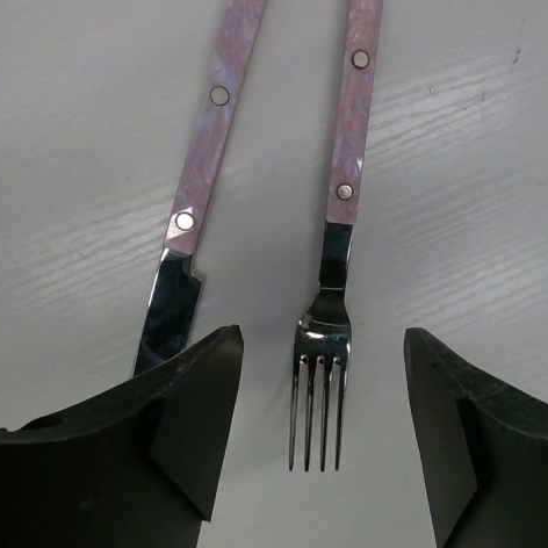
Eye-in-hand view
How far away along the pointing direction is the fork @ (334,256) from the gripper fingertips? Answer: Estimated 1.7 in.
